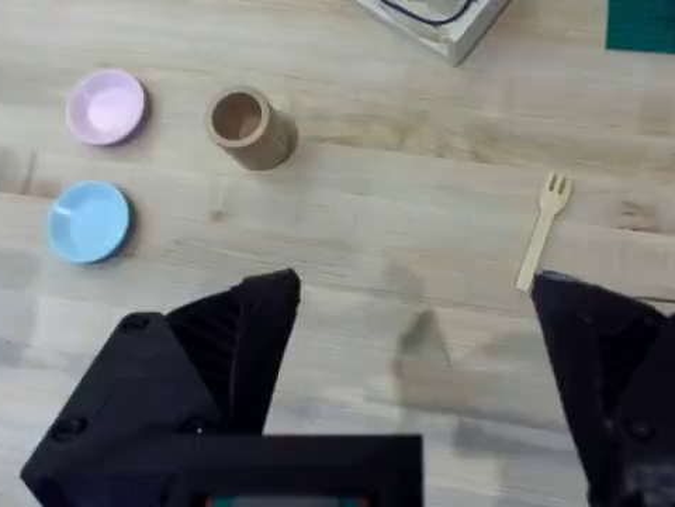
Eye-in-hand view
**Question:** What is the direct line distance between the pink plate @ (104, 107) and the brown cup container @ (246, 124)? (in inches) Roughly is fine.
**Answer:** Around 6 in, point to point.

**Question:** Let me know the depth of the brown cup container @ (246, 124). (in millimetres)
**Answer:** Maybe 474 mm.

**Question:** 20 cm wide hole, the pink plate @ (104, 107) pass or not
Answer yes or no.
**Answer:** yes

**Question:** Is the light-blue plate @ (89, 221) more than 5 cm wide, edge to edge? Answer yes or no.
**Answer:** yes

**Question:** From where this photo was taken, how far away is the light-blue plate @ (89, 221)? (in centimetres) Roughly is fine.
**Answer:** The light-blue plate @ (89, 221) sits about 49 cm away.

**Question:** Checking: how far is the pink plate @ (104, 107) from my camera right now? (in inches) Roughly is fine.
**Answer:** Roughly 20 in from the viewpoint.

